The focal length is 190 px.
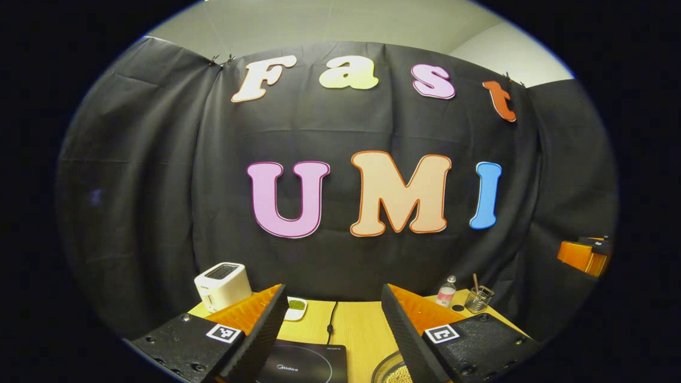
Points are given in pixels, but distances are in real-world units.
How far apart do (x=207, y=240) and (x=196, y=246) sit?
88 millimetres

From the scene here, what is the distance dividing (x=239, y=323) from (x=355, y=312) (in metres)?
0.647

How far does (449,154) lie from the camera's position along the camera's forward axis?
23.60 inches

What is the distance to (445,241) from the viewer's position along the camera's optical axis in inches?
24.24

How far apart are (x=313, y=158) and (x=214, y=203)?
0.455m

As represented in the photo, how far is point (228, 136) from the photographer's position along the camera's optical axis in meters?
0.667

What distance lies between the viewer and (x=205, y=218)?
65.0 centimetres

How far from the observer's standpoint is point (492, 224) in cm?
57.2

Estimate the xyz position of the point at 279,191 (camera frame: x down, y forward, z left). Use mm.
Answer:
(-1, 647, 213)

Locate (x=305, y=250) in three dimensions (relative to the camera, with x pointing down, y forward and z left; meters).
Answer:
(0.234, 0.634, 0.123)

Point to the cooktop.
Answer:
(302, 372)

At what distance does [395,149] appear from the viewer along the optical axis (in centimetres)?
61.8

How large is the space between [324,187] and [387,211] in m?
0.226

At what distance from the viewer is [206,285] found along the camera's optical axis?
39.5 centimetres

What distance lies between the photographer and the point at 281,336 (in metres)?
0.391
